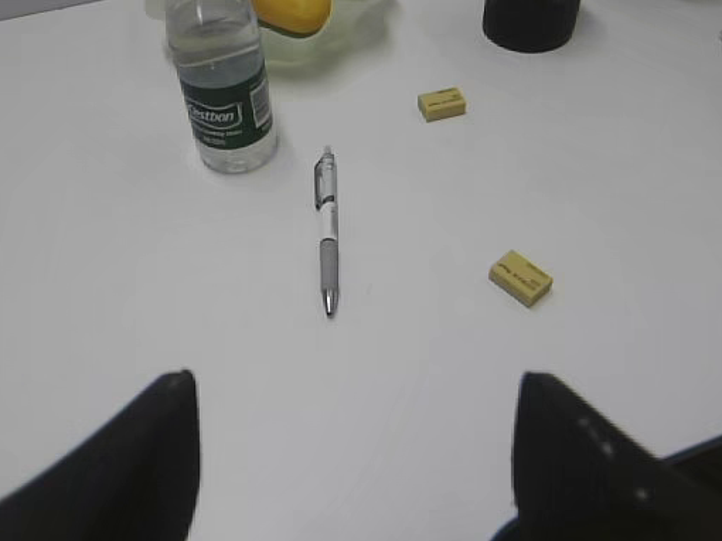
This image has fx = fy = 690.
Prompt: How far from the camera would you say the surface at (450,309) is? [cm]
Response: 43 centimeters or so.

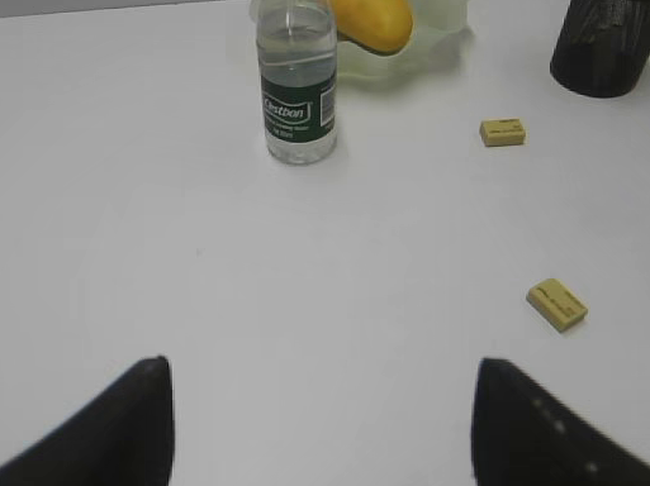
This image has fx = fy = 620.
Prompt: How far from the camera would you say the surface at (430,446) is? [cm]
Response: 36 centimeters or so.

